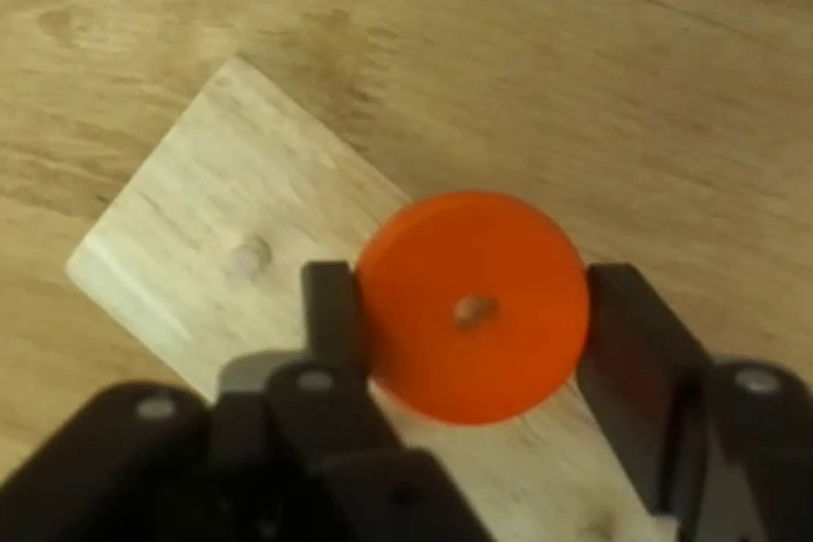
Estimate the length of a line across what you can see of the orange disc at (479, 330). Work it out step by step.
Real size ≈ 3.6 cm
Edge pixels: (457, 193), (495, 421)
Size in pixels = √((495 - 457)² + (421 - 193)²) = 231 px
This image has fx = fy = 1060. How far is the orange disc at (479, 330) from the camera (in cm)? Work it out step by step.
Depth = focal length × real size / size in pixels = 1060 × 3.6 / 231 = 16.5 cm
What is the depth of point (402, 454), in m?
0.104
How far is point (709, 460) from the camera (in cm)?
11.7
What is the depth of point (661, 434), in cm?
13.5
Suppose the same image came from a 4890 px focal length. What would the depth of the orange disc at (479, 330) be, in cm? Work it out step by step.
Depth = focal length × real size / size in pixels = 4890 × 3.6 / 231 = 76.2 cm
